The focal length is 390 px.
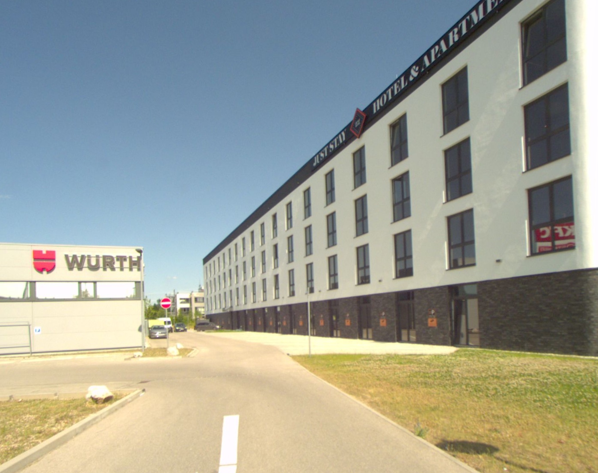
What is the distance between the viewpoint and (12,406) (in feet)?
29.0

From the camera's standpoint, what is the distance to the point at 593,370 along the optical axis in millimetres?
9955

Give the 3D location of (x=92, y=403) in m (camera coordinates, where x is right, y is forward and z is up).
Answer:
(-4.35, 7.56, -3.47)

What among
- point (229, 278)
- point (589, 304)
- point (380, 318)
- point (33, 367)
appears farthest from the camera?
point (229, 278)

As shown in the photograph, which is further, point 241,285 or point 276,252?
point 241,285

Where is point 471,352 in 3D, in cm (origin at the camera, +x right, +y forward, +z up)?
(719, 1578, -479)

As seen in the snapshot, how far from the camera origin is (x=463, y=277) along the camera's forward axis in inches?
692

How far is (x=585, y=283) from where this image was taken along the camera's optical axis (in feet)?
42.2

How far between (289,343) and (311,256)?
9.70m

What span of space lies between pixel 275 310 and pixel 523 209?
1131 inches

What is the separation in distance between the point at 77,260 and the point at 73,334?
4549mm

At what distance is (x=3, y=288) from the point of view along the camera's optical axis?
22.2 meters

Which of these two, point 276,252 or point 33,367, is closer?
point 33,367

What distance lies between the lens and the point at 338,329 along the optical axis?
92.8ft

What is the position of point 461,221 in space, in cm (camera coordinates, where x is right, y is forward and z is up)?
(732, 1823, 57)

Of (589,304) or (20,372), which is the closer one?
(589,304)

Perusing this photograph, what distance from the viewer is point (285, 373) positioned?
12.4 m

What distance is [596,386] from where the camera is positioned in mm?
7551

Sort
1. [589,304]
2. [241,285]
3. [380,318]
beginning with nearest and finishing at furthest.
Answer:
[589,304] → [380,318] → [241,285]

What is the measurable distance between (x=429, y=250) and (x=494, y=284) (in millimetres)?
4162

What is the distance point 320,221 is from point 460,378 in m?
23.0

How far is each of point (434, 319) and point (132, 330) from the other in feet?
59.9

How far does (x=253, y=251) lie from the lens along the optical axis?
48681 millimetres
